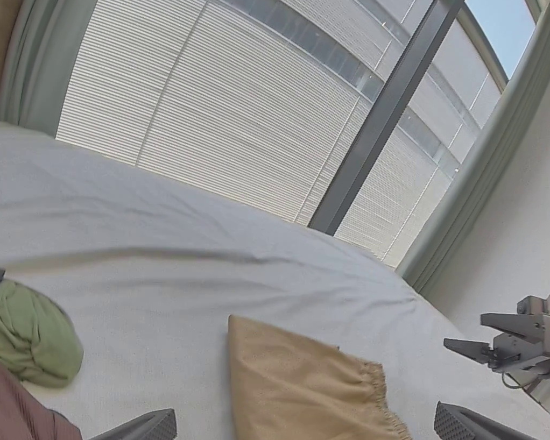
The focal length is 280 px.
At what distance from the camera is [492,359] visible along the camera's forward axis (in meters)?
0.26

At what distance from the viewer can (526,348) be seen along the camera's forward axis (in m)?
0.21

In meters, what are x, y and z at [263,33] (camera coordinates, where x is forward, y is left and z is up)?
(1.128, 0.059, 0.814)

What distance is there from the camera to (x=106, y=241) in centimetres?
46.4

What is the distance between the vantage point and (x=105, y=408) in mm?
211

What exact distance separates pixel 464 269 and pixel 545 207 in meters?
0.75

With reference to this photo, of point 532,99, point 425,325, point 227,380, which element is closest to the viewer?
point 227,380

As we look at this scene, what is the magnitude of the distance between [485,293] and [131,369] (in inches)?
83.47

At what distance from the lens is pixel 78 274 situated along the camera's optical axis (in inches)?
14.14

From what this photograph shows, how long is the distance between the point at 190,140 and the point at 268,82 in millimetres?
430

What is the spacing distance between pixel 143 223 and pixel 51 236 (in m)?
0.23

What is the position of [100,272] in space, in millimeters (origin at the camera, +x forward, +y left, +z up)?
(386, 267, -71)

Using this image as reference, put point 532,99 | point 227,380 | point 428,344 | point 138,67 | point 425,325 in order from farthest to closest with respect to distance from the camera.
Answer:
point 532,99 → point 138,67 → point 425,325 → point 428,344 → point 227,380

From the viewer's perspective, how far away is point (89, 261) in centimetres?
39.3

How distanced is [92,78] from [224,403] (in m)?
1.20

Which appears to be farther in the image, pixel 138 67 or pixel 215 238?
pixel 138 67

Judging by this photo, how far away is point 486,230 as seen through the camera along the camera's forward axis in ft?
5.63

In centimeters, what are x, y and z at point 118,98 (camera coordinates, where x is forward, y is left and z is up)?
(101.4, 61.3, 49.6)

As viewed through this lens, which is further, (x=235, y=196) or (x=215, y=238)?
(x=235, y=196)

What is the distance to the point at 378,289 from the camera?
988 mm

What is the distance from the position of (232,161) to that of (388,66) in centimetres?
99.0

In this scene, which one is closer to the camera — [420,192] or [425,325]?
[425,325]

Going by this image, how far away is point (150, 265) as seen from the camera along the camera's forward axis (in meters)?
0.47
